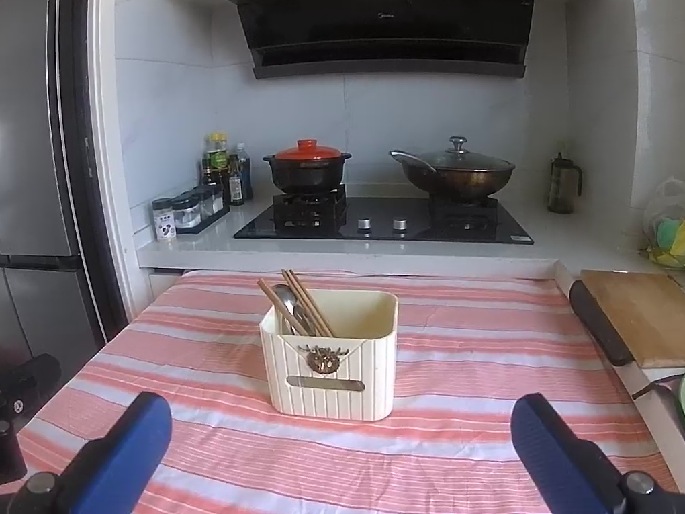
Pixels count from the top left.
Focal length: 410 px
<question>Please tell me the depth of the red-lidded pot as seen from the camera. A rough figure will do. Spell it out.</question>
<answer>One thousand one hundred two millimetres.</answer>
<question>The red-lidded pot width? A rough figure will do. Spell it out.</question>
<answer>Two hundred six millimetres.</answer>
<question>Depth of the wooden cutting board from the viewer? A rough figure will do. Spell it out.</question>
<answer>Four hundred ninety-seven millimetres.</answer>
<question>Work out how far the metal spoon at x=281, y=290 is from the camera's viewpoint. A rough figure will do. Spell it out.</question>
<answer>Five hundred seventy-eight millimetres.</answer>
